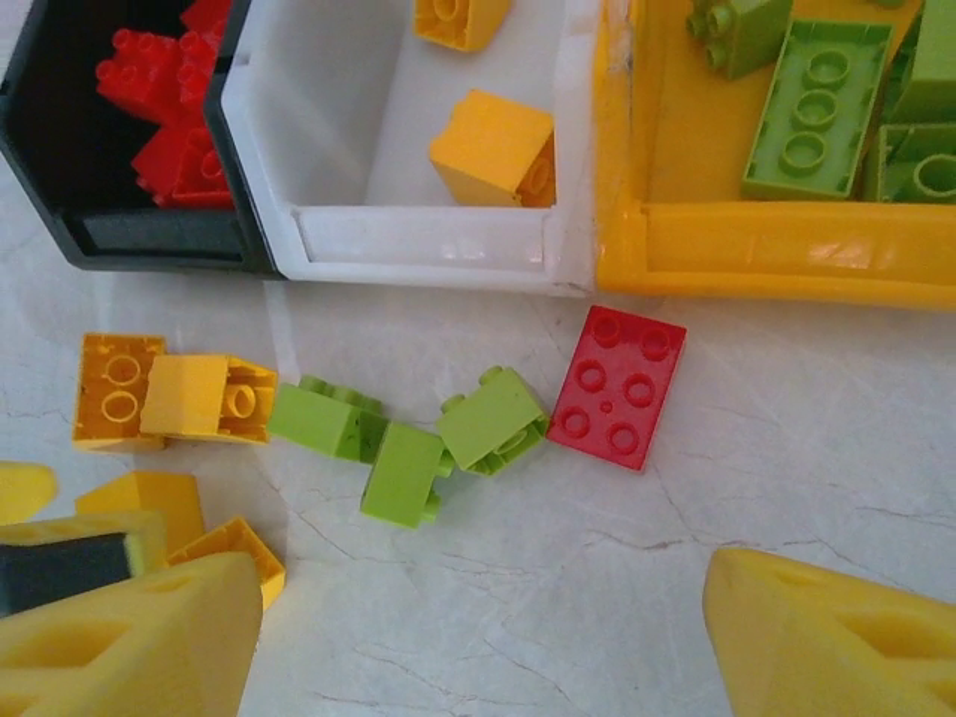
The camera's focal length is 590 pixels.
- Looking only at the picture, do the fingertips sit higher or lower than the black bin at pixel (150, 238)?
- Lower.
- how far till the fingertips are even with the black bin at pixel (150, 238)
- About 0.177 meters.
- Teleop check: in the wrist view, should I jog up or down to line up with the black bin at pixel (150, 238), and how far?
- Up: 0.010 meters.
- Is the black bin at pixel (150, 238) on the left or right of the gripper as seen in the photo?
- Left.
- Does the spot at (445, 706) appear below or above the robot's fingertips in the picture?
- Below.
